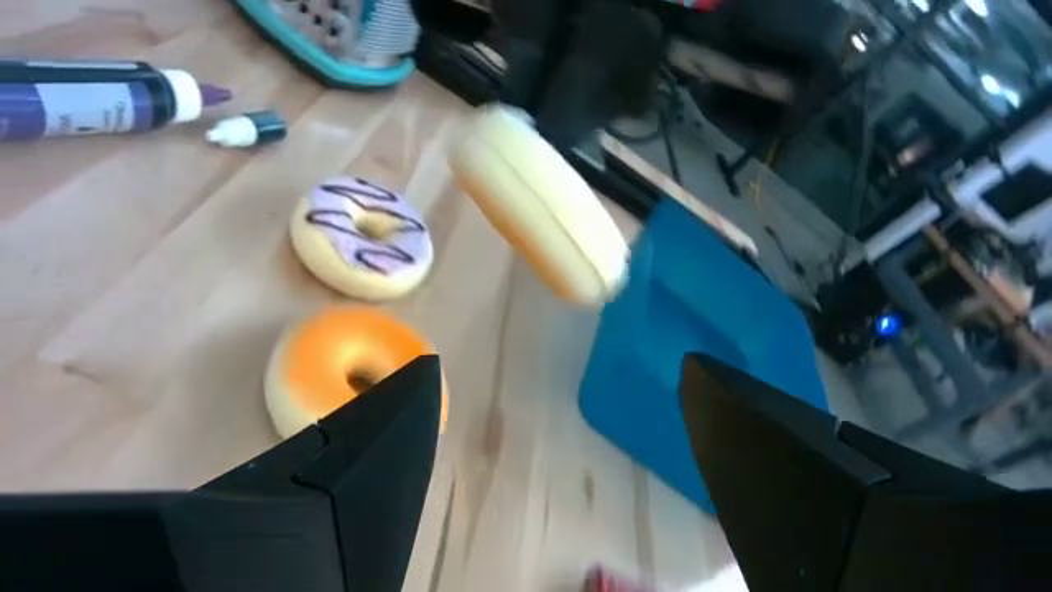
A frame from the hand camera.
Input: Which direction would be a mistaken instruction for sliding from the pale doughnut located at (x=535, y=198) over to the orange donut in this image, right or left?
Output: Right.
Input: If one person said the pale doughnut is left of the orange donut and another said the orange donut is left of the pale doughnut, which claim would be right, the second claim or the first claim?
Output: The second claim.
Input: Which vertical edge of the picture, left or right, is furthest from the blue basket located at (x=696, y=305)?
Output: Left.
